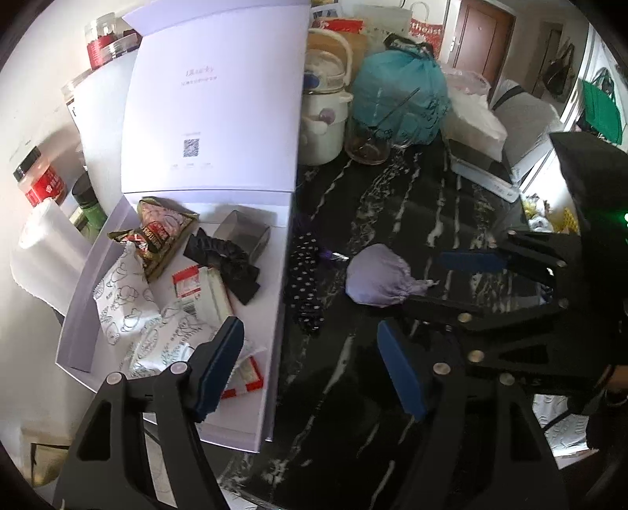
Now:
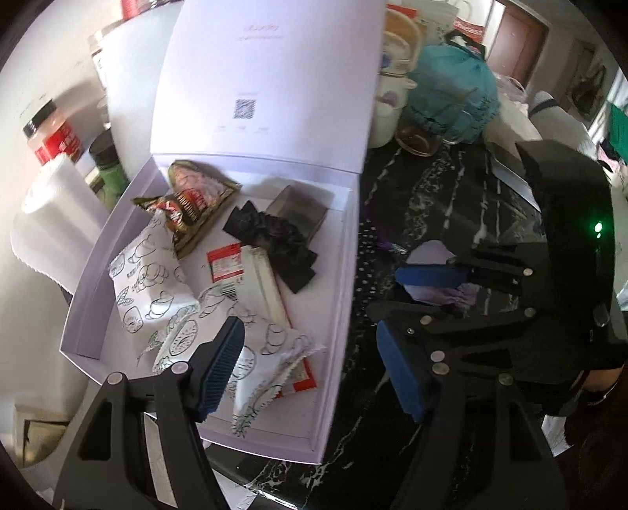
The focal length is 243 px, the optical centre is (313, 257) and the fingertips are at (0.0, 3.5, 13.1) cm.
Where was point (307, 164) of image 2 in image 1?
[248, 190]
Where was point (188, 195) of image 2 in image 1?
[151, 227]
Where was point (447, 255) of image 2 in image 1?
[390, 257]
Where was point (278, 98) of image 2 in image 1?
[218, 133]
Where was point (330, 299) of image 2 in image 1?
[274, 308]
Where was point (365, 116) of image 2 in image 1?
[293, 139]
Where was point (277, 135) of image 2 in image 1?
[220, 167]
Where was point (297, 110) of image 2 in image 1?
[235, 143]
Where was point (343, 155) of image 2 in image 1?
[277, 177]
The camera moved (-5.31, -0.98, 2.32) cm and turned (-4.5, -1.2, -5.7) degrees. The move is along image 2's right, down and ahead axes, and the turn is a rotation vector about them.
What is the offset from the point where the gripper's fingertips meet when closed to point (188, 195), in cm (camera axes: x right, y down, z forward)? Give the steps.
In image 1: (151, 227)
Lens distortion: too large to triangulate
Depth by eye: about 21.2 cm
Right of the camera: about -12.4 cm
Down from the camera: about -6.2 cm
Offset = (right, down, depth) - fingertips = (-12.4, -6.2, 21.2) - (0.0, 3.5, 13.1) = (-12.4, -9.7, 8.1) cm
Between the fingers? no
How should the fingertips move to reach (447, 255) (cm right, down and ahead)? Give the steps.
In image 1: (390, 257)
Lens distortion: too large to triangulate
Depth by eye: about 22.8 cm
Right of the camera: about 14.2 cm
Down from the camera: about -0.3 cm
Offset = (right, down, depth) - fingertips = (14.2, -0.3, 22.8) - (0.0, 3.5, 13.1) = (14.2, -3.8, 9.7) cm
Between the fingers? no
